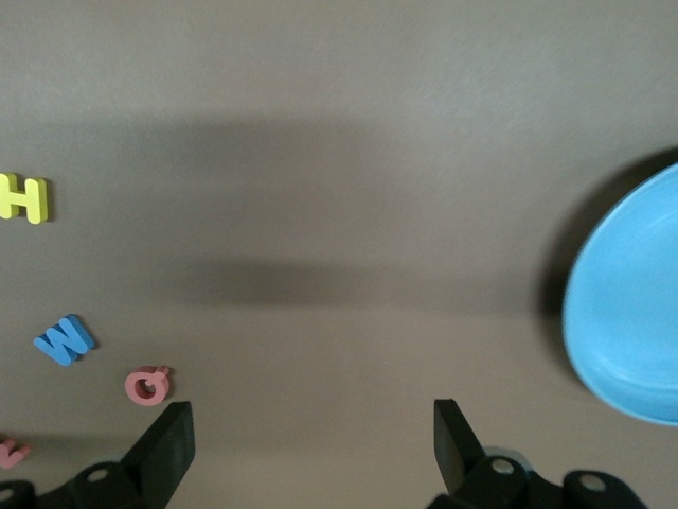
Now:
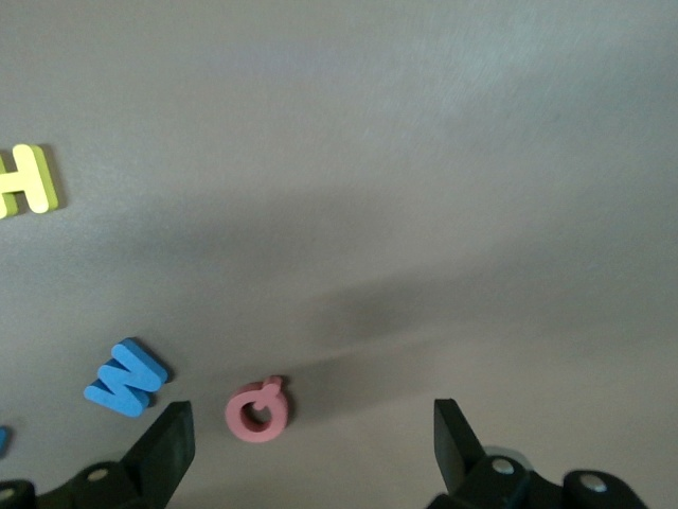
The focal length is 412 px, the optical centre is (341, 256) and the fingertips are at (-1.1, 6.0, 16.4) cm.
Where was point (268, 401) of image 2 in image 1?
[155, 382]
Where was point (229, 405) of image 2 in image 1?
[129, 377]
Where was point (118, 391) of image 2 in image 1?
[57, 347]
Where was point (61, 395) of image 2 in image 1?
[19, 337]
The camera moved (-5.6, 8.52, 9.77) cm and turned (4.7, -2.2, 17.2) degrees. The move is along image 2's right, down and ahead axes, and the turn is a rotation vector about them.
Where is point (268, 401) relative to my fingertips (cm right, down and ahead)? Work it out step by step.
Same point in image 1: (155, 382)
Lens distortion: small
With the camera's turn undone = (155, 382) rotated by (-4.7, 2.2, -17.2) degrees = (219, 466)
Disparity in y = 466 − 401 = 65 px
Pixels from centre = 466 − 256 = 210 px
Depth = (focal length × move down − pixels from centre × move ahead) ÷ disparity = (412 × 8.52 − 210 × 9.77) ÷ 65 = (3510.24 − 2051.7) ÷ 65 = 1458.54 ÷ 65 = 22.4 cm
Right of the camera = (x − centre x) × depth ÷ focal length = (268 − 341) × 22.4 ÷ 412 = -4.0 cm
Down from the camera = (y − centre y) × depth ÷ focal length = (401 − 256) × 22.4 ÷ 412 = 7.9 cm
Offset = (right, down, depth) − fingertips = (-4.0, 7.9, 22.4) − (-1.1, 6.0, 16.4) = (-2.9, 1.9, 6.0) cm
Is that point where the fingertips would close? no
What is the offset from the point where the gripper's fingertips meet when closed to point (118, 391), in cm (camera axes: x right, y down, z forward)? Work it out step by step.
Same point in image 1: (57, 347)
Lens distortion: small
With the camera's turn undone = (57, 347) rotated by (-4.7, 2.2, -17.2) degrees = (116, 459)
Disparity in y = 459 − 391 = 68 px
Pixels from centre = 459 − 256 = 203 px
Depth = (focal length × move down − pixels from centre × move ahead) ÷ disparity = (412 × 8.52 − 203 × 9.77) ÷ 68 = (3510.24 − 1983.31) ÷ 68 = 1526.93 ÷ 68 = 22.5 cm
Right of the camera ≈ -12.4 cm
Down from the camera ≈ 7.5 cm
Offset = (right, down, depth) − fingertips = (-12.4, 7.5, 22.5) − (-1.1, 6.0, 16.4) = (-11.3, 1.5, 6.1) cm
Is that point where the fingertips would close? no
